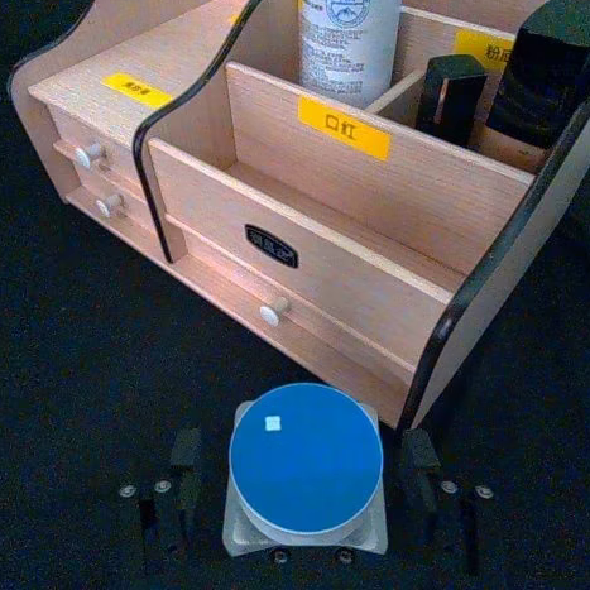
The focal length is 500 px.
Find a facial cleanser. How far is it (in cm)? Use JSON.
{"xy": [345, 41], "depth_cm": 21.6}
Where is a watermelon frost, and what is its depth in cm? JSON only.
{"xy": [306, 457], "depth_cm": 16.9}
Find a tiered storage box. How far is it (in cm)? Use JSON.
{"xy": [307, 249], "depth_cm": 20.3}
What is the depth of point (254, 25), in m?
0.254
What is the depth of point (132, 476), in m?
0.228
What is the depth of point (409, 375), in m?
0.212
